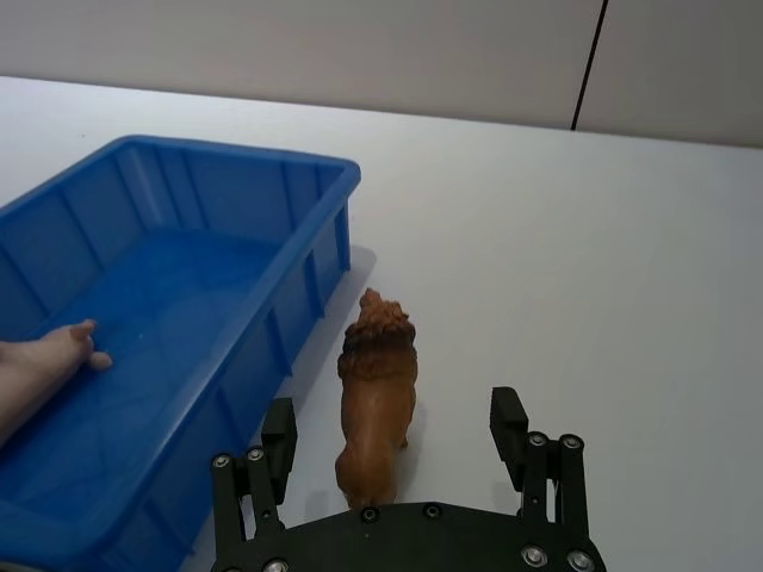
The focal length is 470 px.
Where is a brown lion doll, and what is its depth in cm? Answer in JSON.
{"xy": [377, 387], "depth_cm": 18.8}
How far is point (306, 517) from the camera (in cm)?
20.4
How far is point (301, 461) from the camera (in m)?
0.224
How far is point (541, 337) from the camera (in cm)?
27.8
